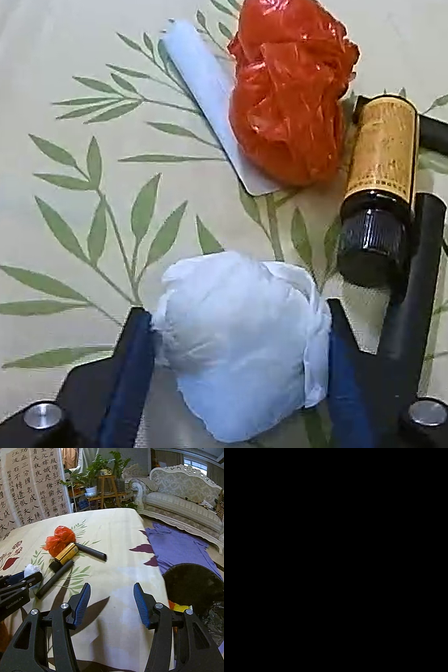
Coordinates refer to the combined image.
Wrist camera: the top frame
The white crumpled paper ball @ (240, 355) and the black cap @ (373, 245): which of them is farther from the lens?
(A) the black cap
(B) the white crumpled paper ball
A
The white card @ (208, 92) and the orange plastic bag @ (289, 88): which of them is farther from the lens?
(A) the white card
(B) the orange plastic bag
A
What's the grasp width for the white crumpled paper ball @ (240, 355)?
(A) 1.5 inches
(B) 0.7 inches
A
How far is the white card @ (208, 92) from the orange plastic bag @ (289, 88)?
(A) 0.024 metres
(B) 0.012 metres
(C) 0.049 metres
C
